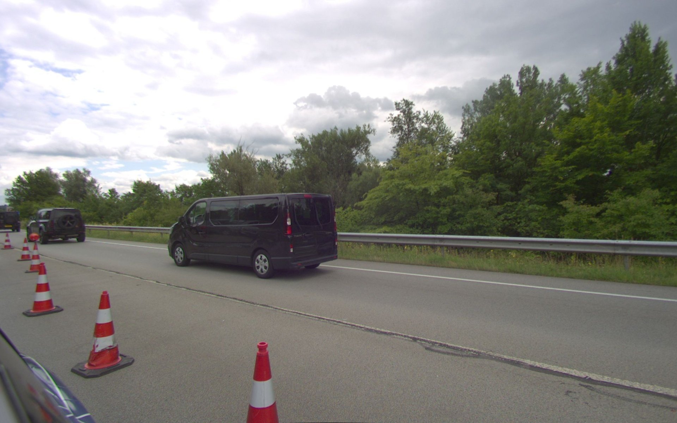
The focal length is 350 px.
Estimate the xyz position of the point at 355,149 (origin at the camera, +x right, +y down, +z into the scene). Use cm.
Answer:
(467, -1265, 7490)

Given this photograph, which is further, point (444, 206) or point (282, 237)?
point (444, 206)

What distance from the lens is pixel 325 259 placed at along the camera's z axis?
7196 millimetres

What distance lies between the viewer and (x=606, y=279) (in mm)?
7208

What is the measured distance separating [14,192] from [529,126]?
3157 inches

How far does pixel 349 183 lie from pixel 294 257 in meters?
66.1

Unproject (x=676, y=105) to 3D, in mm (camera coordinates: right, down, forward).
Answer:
(12679, -3755, 13012)

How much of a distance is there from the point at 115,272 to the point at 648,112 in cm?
1782

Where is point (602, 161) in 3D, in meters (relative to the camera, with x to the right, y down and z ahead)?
(9.68, -1.70, 12.63)

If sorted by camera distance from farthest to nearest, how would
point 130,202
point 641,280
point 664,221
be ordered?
point 130,202
point 664,221
point 641,280

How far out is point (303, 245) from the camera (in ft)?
23.5

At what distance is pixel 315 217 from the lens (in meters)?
7.07

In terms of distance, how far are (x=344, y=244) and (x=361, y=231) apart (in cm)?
93

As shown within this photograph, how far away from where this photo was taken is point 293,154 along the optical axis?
7713cm

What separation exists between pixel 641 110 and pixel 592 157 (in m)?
2.59

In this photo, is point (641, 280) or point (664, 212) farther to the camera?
point (664, 212)

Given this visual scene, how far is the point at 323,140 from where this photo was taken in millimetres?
79838

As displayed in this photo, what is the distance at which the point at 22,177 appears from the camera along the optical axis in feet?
210

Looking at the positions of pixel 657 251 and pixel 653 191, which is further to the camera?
pixel 653 191

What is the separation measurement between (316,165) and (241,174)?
2021cm

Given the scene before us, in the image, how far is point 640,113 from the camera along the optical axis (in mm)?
12482

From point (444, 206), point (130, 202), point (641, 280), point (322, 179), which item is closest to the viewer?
point (641, 280)

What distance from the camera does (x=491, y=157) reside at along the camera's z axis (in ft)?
51.4
